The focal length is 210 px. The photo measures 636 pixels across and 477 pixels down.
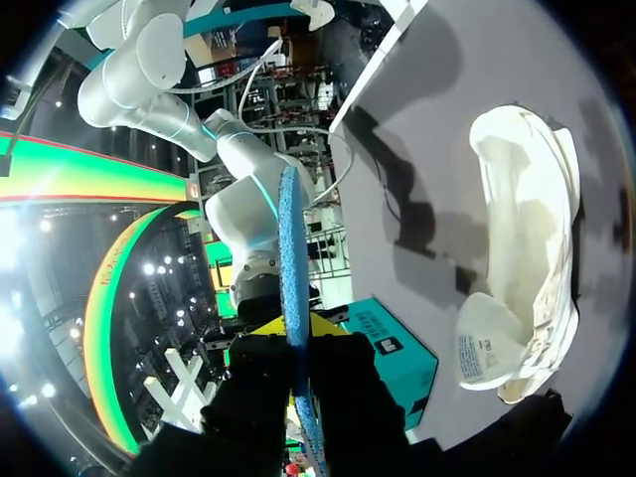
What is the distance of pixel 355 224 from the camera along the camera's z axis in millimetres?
740

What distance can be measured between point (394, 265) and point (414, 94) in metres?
0.388

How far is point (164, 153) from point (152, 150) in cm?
57.9

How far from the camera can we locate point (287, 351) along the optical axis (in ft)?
0.246

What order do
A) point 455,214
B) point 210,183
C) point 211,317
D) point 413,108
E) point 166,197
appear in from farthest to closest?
1. point 211,317
2. point 166,197
3. point 210,183
4. point 413,108
5. point 455,214

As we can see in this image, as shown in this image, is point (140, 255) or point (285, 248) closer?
point (285, 248)

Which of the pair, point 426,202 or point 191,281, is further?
point 191,281

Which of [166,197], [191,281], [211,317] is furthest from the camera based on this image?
[211,317]

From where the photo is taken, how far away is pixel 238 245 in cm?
31.1

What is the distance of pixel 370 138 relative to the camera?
1.558 feet

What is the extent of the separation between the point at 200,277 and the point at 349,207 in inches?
270.10

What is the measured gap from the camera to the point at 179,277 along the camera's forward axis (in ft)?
17.512

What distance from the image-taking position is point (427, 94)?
0.232 metres

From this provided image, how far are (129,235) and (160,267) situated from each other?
1.473 meters

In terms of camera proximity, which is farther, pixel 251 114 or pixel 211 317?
pixel 211 317

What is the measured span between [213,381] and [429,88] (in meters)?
7.917

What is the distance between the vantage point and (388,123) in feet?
1.233

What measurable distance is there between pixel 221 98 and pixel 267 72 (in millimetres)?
686

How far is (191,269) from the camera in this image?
6045 mm

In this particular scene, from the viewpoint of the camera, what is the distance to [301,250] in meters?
0.080

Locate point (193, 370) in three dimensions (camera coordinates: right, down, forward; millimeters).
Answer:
(-3187, 3589, 4212)

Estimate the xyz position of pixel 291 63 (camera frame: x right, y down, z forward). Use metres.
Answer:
(-0.317, -2.891, 2.581)

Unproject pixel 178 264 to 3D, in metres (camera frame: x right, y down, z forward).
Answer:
(-3.948, 0.804, 5.357)
